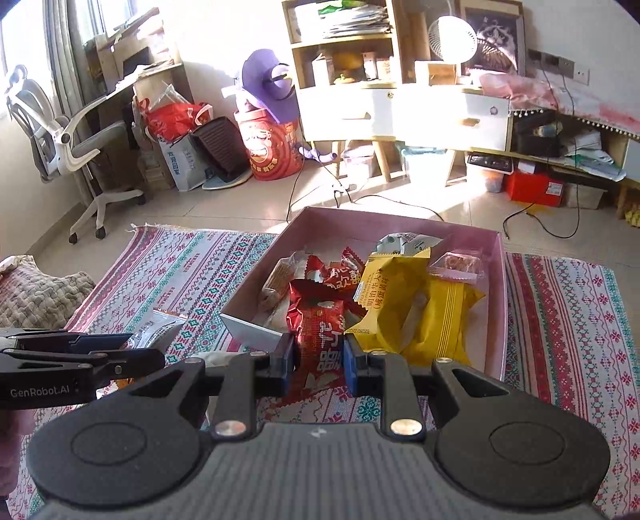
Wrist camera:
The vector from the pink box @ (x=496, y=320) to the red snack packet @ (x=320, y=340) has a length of 19cm.
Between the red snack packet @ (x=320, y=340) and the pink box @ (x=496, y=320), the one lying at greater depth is the pink box.
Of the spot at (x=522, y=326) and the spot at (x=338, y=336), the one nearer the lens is the spot at (x=338, y=336).
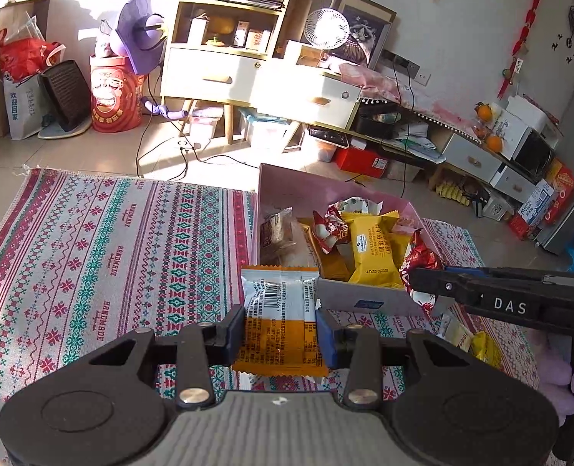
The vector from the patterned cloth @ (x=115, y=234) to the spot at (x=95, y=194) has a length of 8cm.
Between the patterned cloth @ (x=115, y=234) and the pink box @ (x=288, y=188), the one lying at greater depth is the pink box.
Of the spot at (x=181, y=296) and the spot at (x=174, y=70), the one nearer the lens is the spot at (x=181, y=296).
